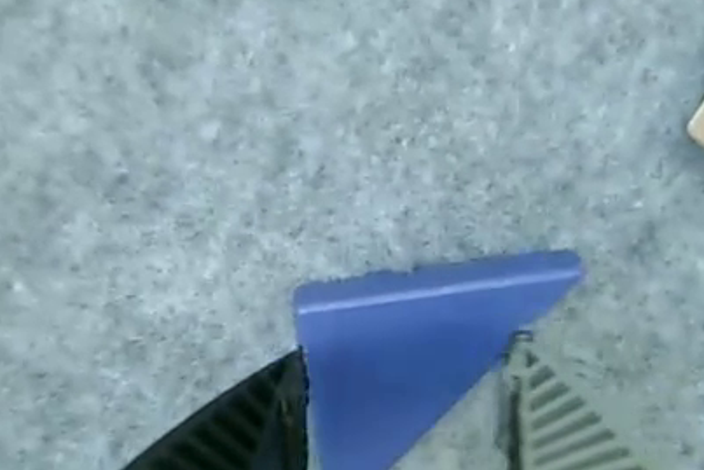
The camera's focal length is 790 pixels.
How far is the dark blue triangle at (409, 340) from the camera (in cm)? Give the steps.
Physical span ≈ 2.8 cm
Endpoints: (348, 278), (463, 395)
Span in pixels = √((463 - 348)² + (395 - 278)²) = 164 px
Depth = focal length · physical span / span in pixels = 790 · 2.8 / 164 = 13.5 cm
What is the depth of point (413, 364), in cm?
13.0
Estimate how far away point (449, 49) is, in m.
0.12
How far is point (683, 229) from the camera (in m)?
0.13
